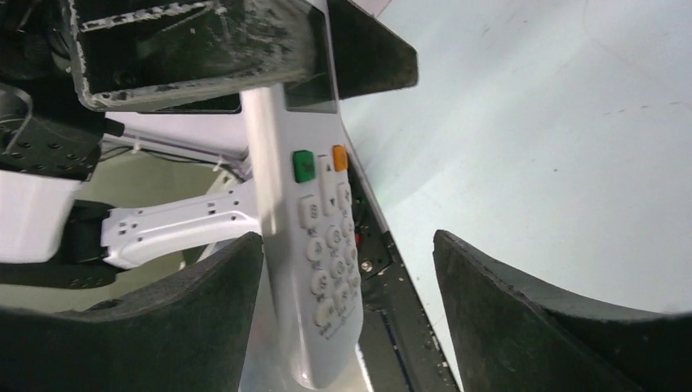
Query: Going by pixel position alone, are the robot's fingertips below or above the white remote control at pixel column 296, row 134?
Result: below
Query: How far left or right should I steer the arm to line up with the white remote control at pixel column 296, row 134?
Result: 1.5 centimetres to the left
